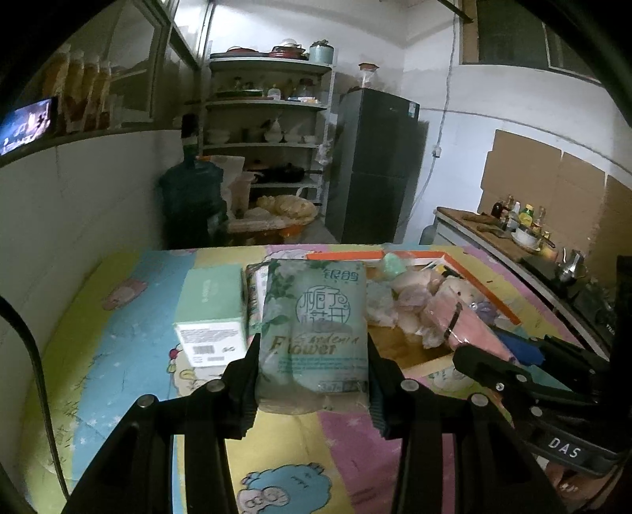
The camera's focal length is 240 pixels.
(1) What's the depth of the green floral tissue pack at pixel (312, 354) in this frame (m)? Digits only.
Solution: 0.094
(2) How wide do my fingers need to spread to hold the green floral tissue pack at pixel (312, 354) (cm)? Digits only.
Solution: 4.5
